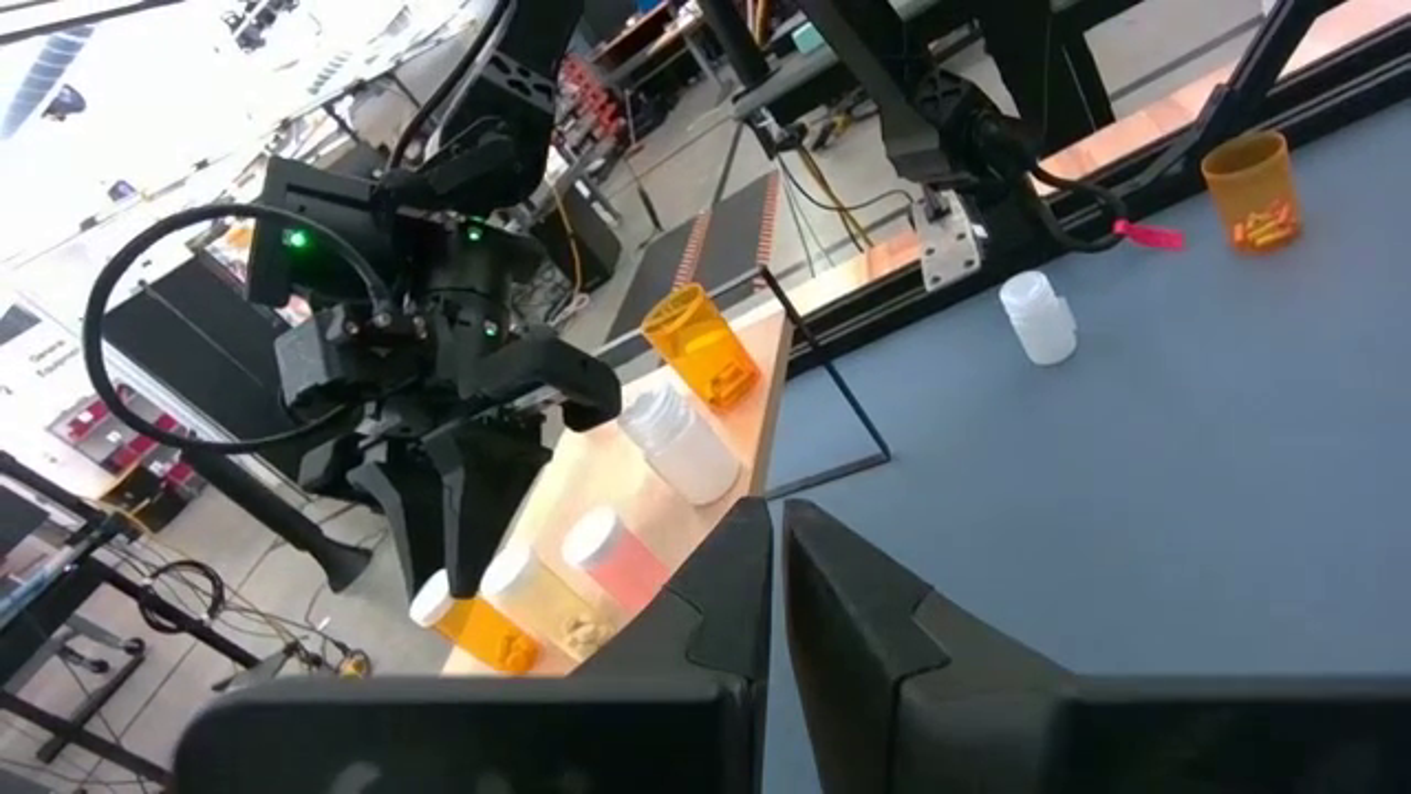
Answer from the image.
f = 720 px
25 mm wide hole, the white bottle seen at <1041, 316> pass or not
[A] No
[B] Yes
[A] No
